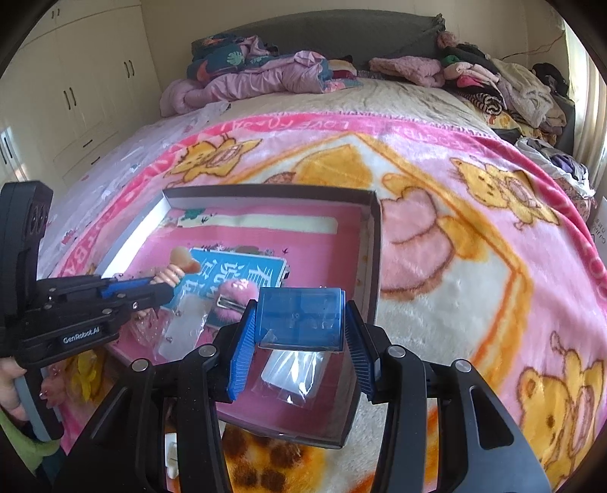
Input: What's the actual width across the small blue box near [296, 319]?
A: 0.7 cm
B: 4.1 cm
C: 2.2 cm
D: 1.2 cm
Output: B
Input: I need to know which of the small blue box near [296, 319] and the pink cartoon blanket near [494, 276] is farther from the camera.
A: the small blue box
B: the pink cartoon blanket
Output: B
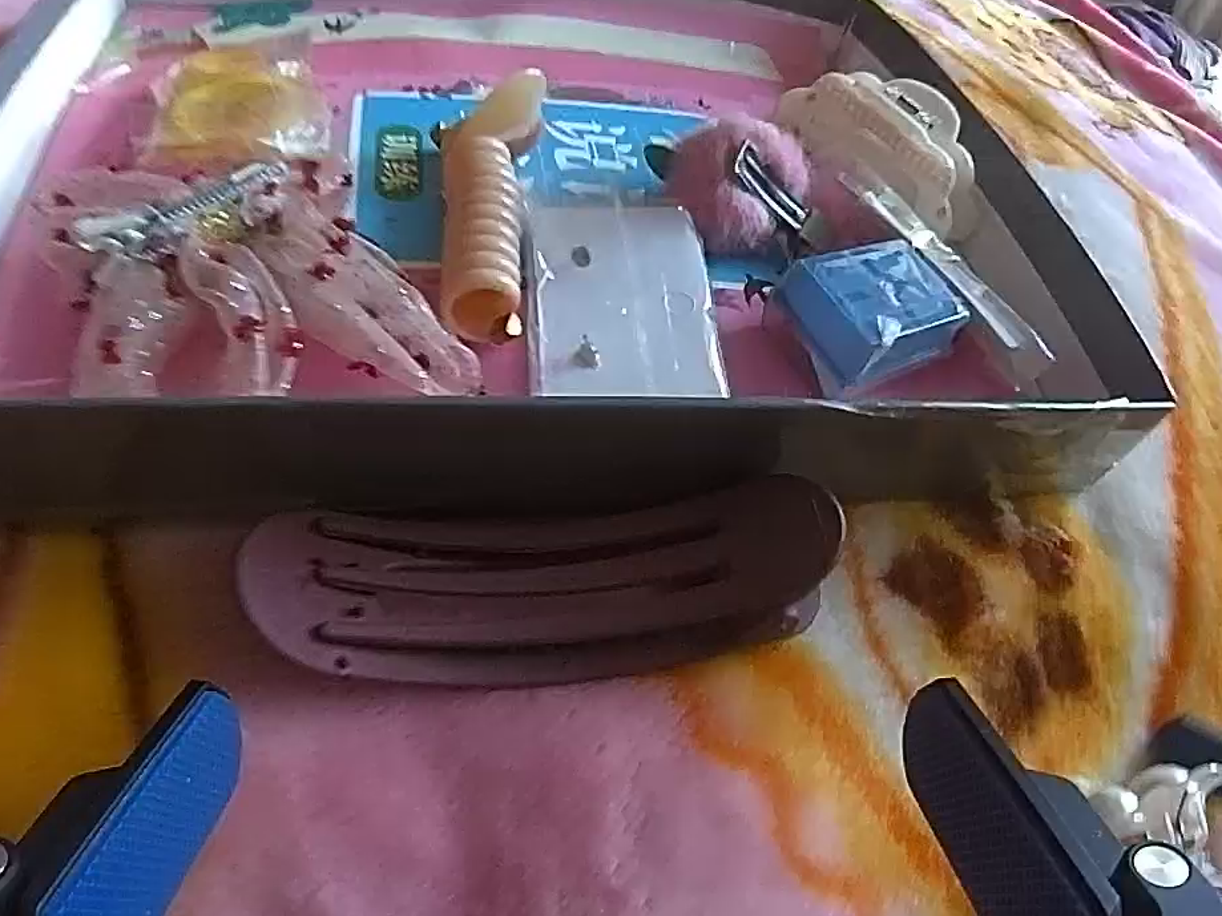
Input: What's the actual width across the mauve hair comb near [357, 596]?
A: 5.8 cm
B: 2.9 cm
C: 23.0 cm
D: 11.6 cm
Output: B
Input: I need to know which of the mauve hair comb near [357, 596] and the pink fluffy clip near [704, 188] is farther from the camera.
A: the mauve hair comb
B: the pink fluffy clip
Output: B
